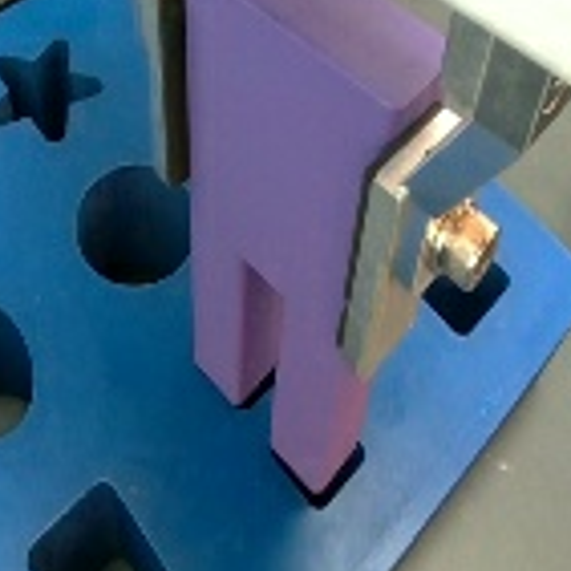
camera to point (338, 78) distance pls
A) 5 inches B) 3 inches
A

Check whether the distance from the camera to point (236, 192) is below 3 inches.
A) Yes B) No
B

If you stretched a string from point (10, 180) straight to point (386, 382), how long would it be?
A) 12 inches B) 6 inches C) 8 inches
B

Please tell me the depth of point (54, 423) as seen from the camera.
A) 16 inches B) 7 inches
B

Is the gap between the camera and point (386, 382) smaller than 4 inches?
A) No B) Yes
A

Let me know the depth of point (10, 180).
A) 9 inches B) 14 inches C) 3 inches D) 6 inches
A

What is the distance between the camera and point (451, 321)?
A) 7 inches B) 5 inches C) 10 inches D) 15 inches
C

